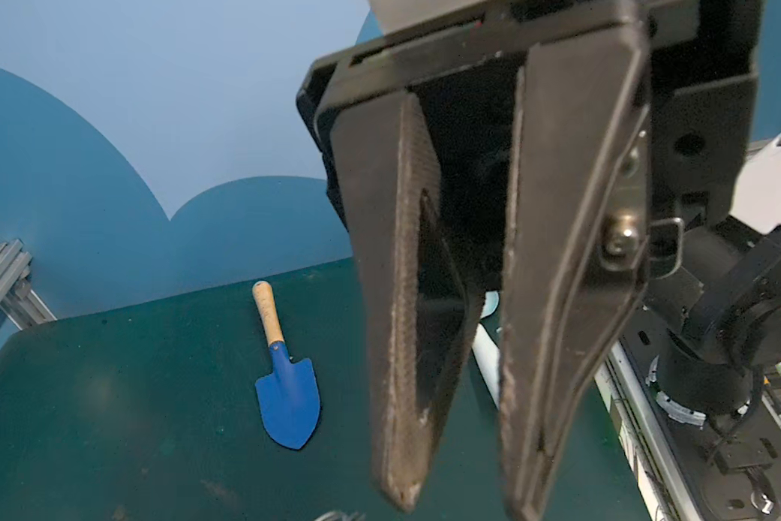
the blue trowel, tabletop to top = 0.03m.
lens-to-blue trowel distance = 0.48m.
